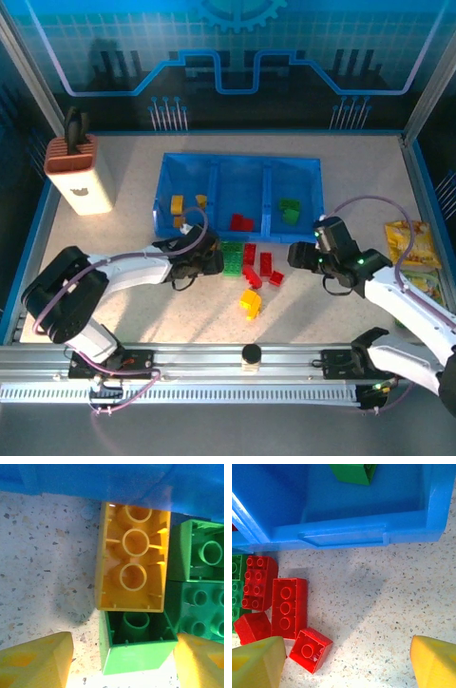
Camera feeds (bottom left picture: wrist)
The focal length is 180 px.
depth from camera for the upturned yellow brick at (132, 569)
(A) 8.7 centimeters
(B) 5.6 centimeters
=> (A)
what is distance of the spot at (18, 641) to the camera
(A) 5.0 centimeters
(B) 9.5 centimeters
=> (B)
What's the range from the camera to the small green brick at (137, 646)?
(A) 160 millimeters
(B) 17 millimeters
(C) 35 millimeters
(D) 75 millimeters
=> (D)
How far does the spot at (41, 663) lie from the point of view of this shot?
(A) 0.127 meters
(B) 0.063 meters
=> (B)
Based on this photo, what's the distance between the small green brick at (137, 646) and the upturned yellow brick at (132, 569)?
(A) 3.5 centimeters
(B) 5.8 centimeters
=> (A)
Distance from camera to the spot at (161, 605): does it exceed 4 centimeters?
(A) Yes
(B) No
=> (A)
